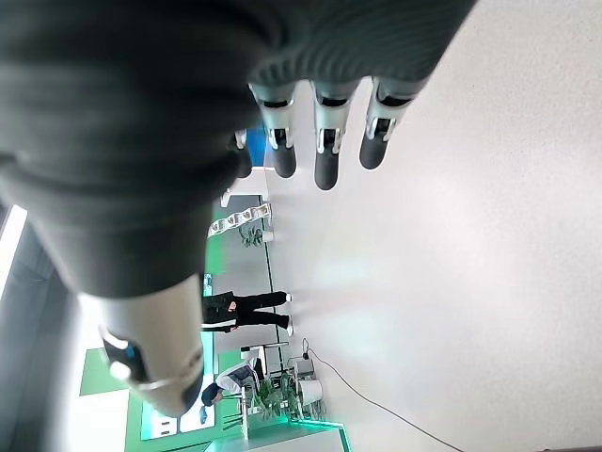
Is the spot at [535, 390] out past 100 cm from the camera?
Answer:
No
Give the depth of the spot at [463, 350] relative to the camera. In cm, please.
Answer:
83.1 cm
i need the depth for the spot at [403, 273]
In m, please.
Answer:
1.075 m
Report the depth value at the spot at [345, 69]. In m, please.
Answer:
0.079 m
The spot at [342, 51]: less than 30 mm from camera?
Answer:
No
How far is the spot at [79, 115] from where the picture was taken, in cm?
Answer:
4.8 cm
